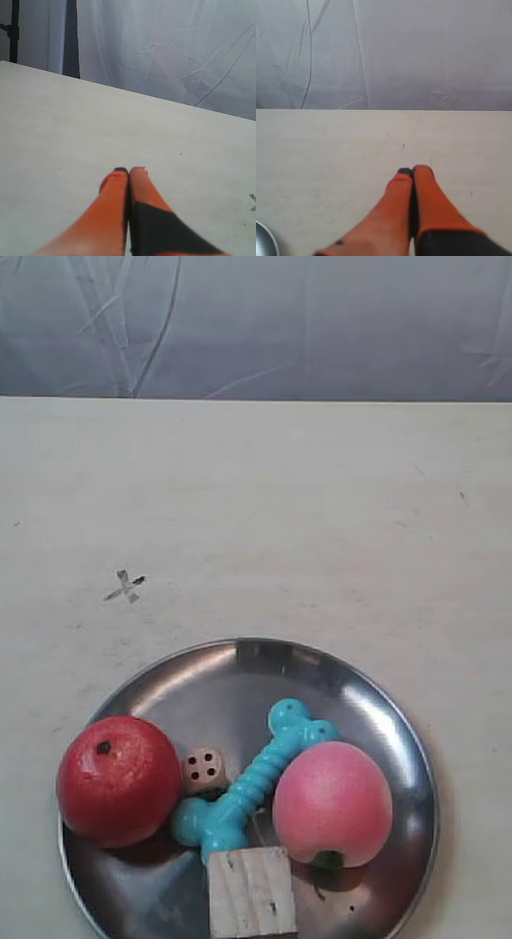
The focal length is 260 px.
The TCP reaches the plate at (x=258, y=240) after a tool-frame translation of 20cm to the left, 20cm down and 17cm forward.
